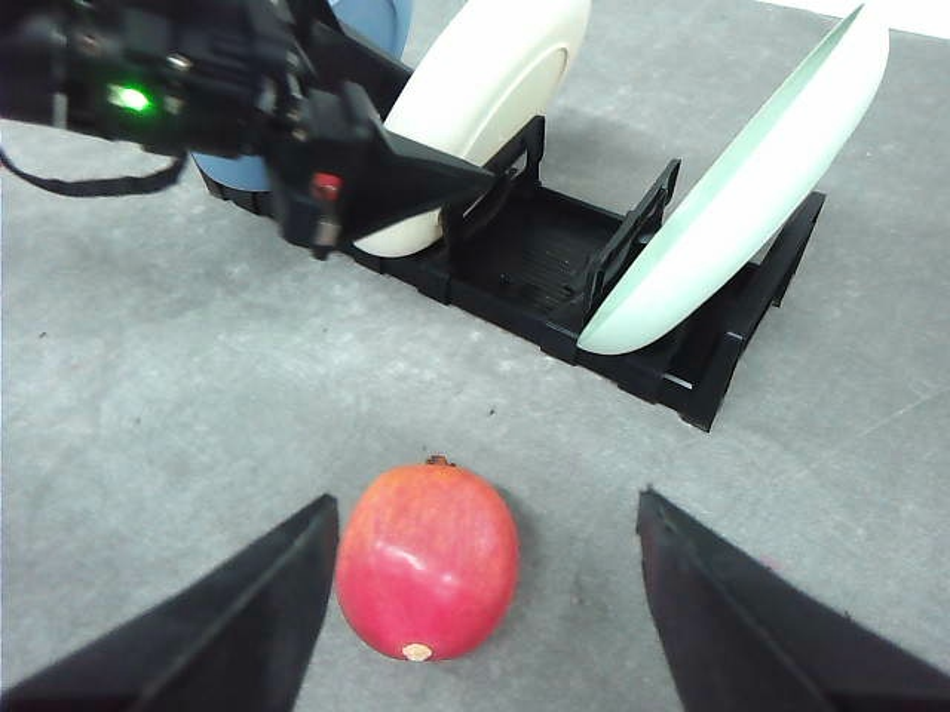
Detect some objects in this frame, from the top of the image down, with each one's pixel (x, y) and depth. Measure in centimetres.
cream white plate: [498, 66], 31.1 cm
cream white plate: [791, 141], 23.4 cm
black dish rack: [533, 261], 43.8 cm
red pomegranate: [428, 555], 25.8 cm

